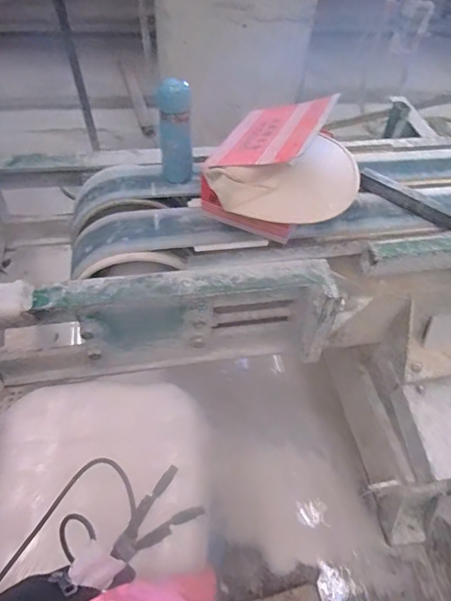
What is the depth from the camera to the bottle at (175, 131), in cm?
91.0
